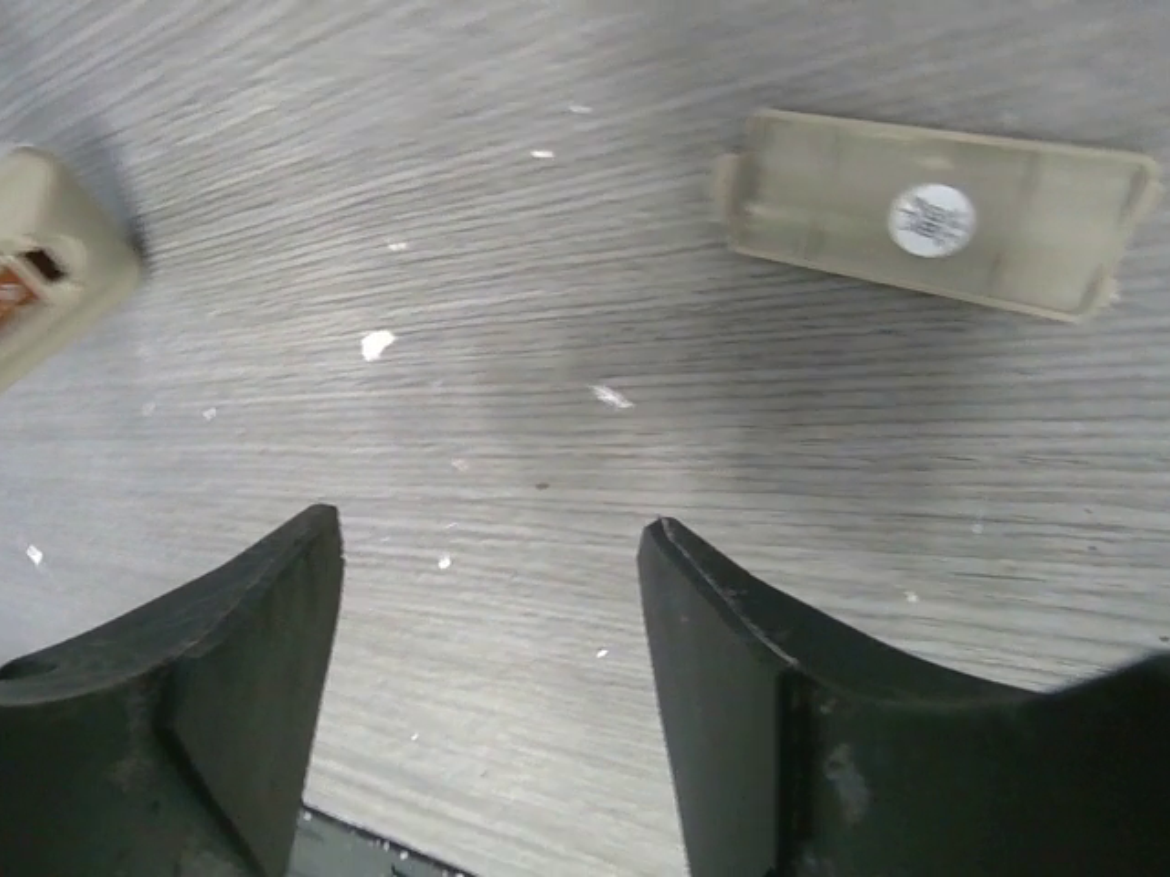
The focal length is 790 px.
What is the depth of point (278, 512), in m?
0.254
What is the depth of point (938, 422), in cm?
13.5
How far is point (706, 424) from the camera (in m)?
0.160
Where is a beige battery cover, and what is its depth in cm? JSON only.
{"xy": [988, 220], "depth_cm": 12.0}
